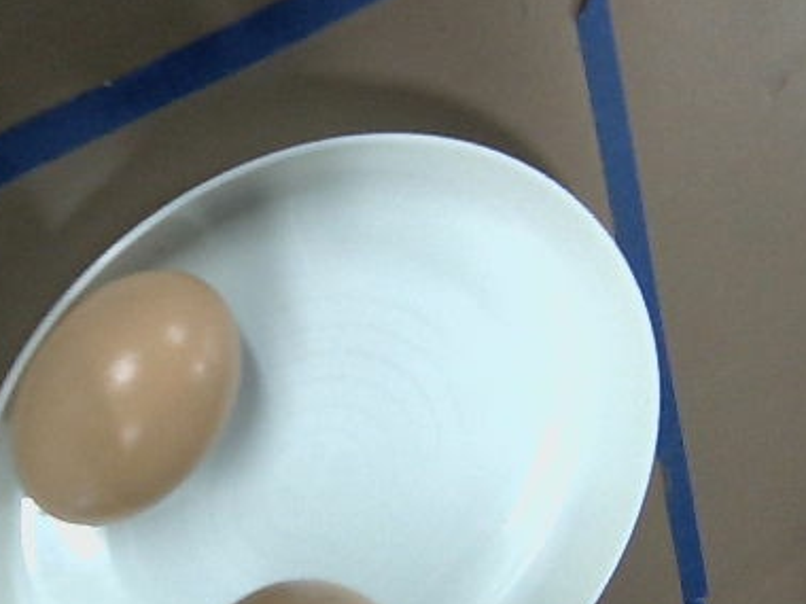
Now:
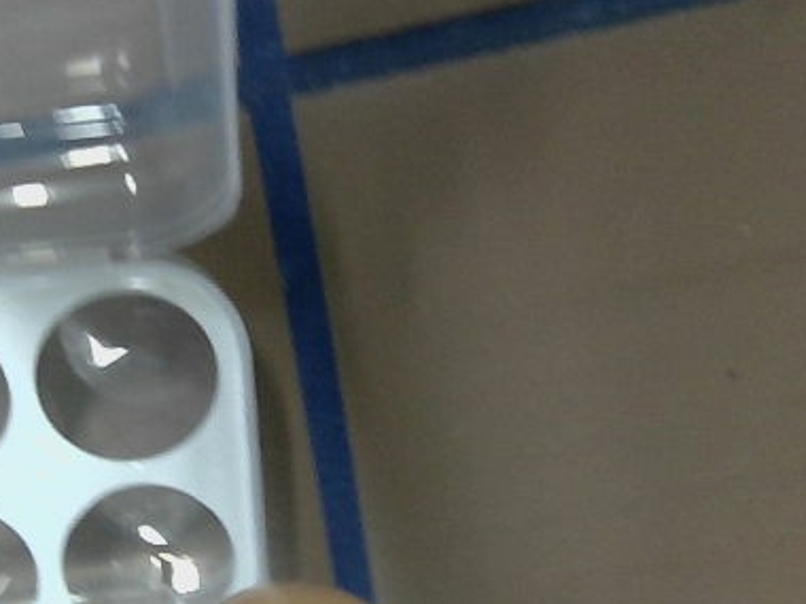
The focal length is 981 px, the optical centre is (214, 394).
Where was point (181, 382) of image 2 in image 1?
out of view
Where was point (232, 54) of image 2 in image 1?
out of view
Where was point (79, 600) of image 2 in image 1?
out of view
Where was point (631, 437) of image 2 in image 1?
out of view
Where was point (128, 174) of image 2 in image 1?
out of view
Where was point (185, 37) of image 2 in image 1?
out of view
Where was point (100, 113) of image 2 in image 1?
out of view
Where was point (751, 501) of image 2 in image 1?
out of view
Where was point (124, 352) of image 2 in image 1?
out of view
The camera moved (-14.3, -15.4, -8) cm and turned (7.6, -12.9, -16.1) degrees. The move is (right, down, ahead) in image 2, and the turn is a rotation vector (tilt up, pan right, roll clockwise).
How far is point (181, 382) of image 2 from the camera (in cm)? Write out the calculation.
Match in image 1: out of view, so can't triangulate
Depth by eye ≈ 23.3 cm
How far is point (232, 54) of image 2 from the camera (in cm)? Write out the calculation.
Match in image 1: out of view, so can't triangulate
Depth by eye ≈ 22.2 cm
